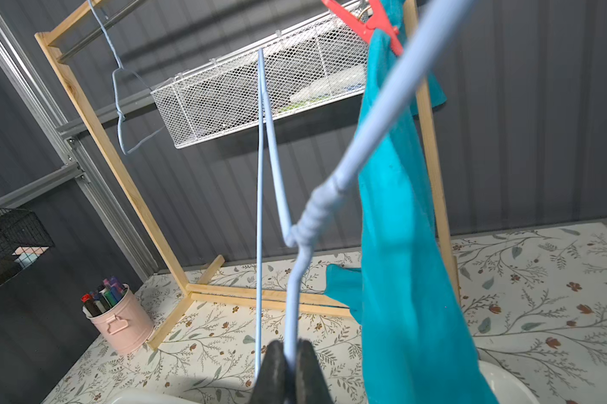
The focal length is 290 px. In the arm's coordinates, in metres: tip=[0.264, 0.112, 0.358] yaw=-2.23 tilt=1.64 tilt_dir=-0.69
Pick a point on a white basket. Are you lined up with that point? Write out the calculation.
White basket: at (316, 56)
Where the gripper would land if lowered vertically: (296, 357)
Offset right in the picture ≈ 0.062 m
Offset up in the picture ≈ 0.416 m
Picture right, in the arm's axes = (cos(yaw), sin(yaw)) = (cos(-2.23), sin(-2.23)) = (-0.612, -0.790)
Picture up, in the arm's axes = (-sin(yaw), cos(yaw)) = (0.790, -0.612)
Move = offset right × picture right + offset up × picture up = 0.062 × (-0.612, -0.790) + 0.416 × (0.790, -0.612) = (0.291, -0.304) m
Goal = tip + move = (0.264, 0.112) + (0.291, -0.304) = (0.555, -0.192) m
Distance to move = √(0.291² + (-0.304)²) = 0.421 m
Lined up (within 0.02 m)? 0.421 ≥ 0.02, so no
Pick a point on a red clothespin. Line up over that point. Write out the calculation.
Red clothespin: at (379, 20)
Where the gripper would land if lowered vertically: (296, 357)
Offset right in the picture ≈ 0.081 m
Offset up in the picture ≈ 0.125 m
Picture right, in the arm's axes = (cos(yaw), sin(yaw)) = (cos(-2.23), sin(-2.23)) = (-0.612, -0.790)
Picture up, in the arm's axes = (-sin(yaw), cos(yaw)) = (0.790, -0.612)
Move = offset right × picture right + offset up × picture up = 0.081 × (-0.612, -0.790) + 0.125 × (0.790, -0.612) = (0.049, -0.140) m
Goal = tip + move = (0.264, 0.112) + (0.049, -0.140) = (0.313, -0.028) m
Distance to move = √(0.049² + (-0.140)²) = 0.148 m
Lined up to begin with (within 0.02 m)? 0.148 ≥ 0.02, so no
